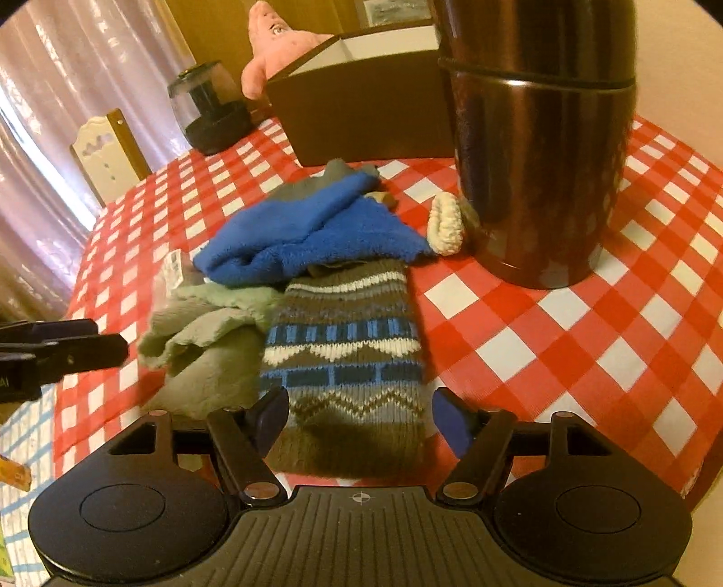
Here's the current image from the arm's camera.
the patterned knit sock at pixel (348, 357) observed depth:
7 inches.
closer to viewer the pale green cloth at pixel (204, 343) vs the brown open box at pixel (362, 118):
The pale green cloth.
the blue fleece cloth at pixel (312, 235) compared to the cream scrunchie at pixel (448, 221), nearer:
The cream scrunchie.
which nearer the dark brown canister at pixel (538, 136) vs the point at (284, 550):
The point at (284, 550).
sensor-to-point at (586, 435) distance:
3 inches.
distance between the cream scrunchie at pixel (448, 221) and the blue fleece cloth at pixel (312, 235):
4 inches.
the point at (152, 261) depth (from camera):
14 inches.
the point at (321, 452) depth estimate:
6 inches.
